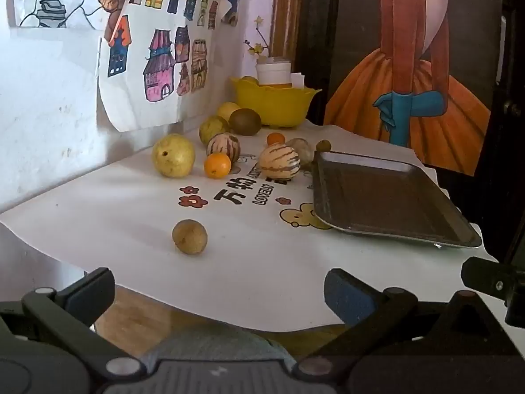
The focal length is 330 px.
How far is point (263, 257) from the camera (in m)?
0.262
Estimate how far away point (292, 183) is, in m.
0.433
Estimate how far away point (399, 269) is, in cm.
25.6
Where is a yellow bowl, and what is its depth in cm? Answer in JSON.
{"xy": [273, 102], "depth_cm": 68.4}
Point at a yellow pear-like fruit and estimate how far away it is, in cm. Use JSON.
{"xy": [173, 156], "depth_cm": 37.0}
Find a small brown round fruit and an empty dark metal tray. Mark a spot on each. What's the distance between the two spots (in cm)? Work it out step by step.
Small brown round fruit: at (189, 235), depth ≈ 24.5 cm
Empty dark metal tray: at (389, 200), depth ≈ 40.1 cm
Gap in the image plane ≈ 25.5 cm
Depth gap = 40.1 − 24.5 = 15.6 cm
Distance = √(gap in the image plane² + depth gap²) = √(25.5² + 15.6²) = 29.9 cm
